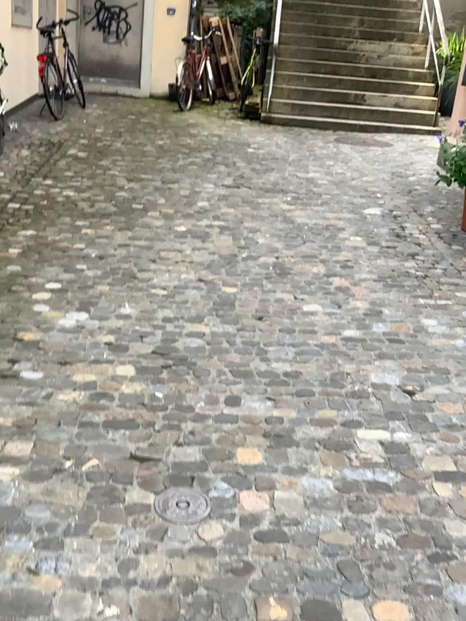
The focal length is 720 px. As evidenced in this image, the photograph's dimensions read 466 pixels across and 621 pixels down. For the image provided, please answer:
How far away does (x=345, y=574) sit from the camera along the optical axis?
2.12 meters

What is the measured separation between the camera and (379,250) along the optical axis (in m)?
5.03

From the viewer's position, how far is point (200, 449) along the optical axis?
2672 millimetres

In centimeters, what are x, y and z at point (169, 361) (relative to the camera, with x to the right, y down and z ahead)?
(-29, 23, 330)

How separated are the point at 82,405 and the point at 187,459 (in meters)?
0.55

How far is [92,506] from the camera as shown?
2.32m

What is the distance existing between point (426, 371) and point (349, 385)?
1.40 feet

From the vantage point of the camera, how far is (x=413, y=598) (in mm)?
2054

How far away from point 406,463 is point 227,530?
799 millimetres

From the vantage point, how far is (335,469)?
2621 millimetres

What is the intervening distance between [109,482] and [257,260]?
2471 mm

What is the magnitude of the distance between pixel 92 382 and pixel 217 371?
0.56 meters

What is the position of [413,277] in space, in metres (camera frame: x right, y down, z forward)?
(1.12, -0.21, 4.57)

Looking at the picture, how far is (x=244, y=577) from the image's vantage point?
208 cm

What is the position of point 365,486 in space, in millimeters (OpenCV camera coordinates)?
(466, 618, 2536)

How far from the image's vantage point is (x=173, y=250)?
4735 millimetres

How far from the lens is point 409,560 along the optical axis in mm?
2190
